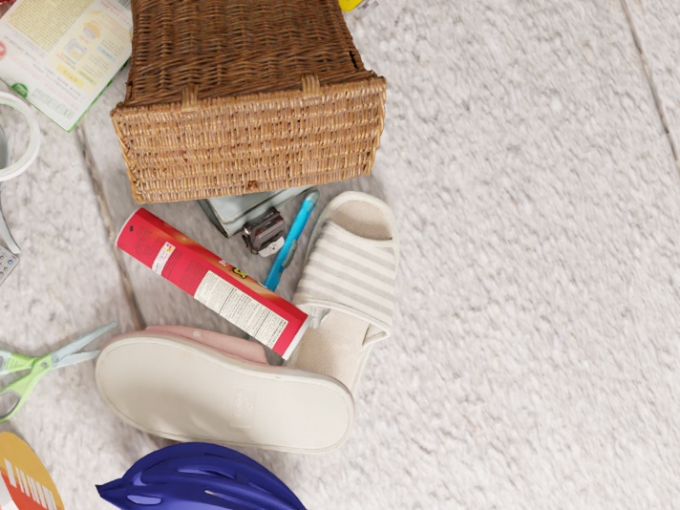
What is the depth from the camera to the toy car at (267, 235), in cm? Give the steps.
Edges: (245, 245), (285, 220)
Physical span across the view ≈ 4.9 cm
Span in pixels = sqrt((285 - 245)^2 + (245 - 220)^2) = 47 px
Focal length ≈ 880 px
Depth = focal length * physical span / span in pixels = 880 * 4.9 / 47 = 91.7 cm
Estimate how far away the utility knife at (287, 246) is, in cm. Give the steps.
Edges: (316, 189), (268, 289)
Physical span across the view ≈ 12.0 cm
Span in pixels = sqrt((316 - 268)^2 + (289 - 189)^2) = 111 px
Depth = focal length * physical span / span in pixels = 880 * 12.0 / 111 = 95.1 cm
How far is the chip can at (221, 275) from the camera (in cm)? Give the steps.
Edges: (124, 222), (299, 339)
Physical span across the view ≈ 21.7 cm
Span in pixels = sqrt((299 - 124)^2 + (339 - 222)^2) = 211 px
Depth = focal length * physical span / span in pixels = 880 * 21.7 / 211 = 90.5 cm
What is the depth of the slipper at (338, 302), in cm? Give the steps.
Edges: (379, 198), (323, 375)
Physical span across the view ≈ 20.0 cm
Span in pixels = sqrt((379 - 323)^2 + (375 - 198)^2) = 186 px
Depth = focal length * physical span / span in pixels = 880 * 20.0 / 186 = 94.6 cm
